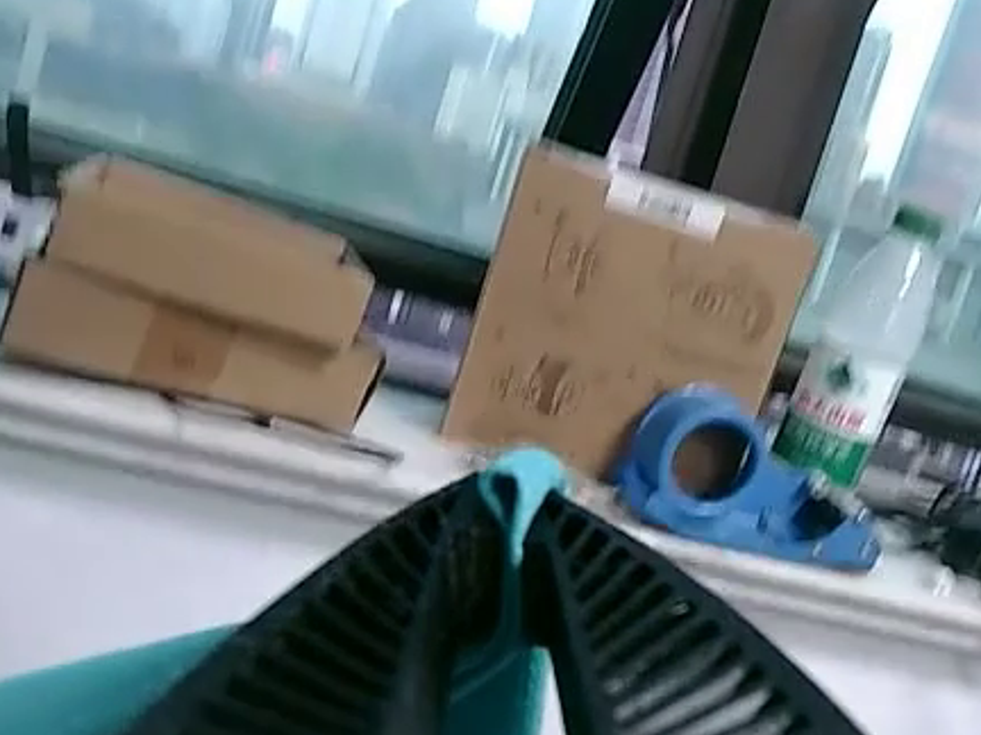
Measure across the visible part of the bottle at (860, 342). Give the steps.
Real size ≈ 5.8 cm
Edge pixels: (826, 328), (909, 364)
Apparent size = √((909 - 826)² + (364 - 328)²) = 90 px
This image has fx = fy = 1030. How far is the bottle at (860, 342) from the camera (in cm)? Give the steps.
Distance = focal length · real size / apparent size = 1030 · 5.8 / 90 = 66.4 cm
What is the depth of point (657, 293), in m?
0.620
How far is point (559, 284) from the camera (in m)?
0.610
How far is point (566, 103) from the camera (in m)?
0.774
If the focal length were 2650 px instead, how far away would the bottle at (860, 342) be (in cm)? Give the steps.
Distance = focal length · real size / apparent size = 2650 · 5.8 / 90 = 170.8 cm
